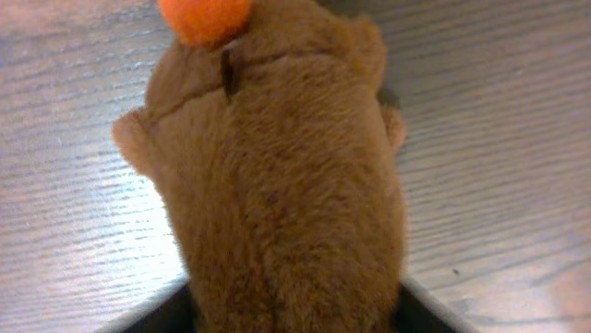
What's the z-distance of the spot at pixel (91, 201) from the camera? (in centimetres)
Looks like 13.3cm.
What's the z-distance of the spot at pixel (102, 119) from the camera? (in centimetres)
Looks like 11.7cm.
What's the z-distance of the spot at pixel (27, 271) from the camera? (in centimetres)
Looks like 14.7cm.
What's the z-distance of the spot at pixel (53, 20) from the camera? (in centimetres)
Looks like 10.0cm.
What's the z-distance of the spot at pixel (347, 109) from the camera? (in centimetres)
Looks like 7.6cm.
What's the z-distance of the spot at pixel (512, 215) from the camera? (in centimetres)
Looks like 15.9cm.
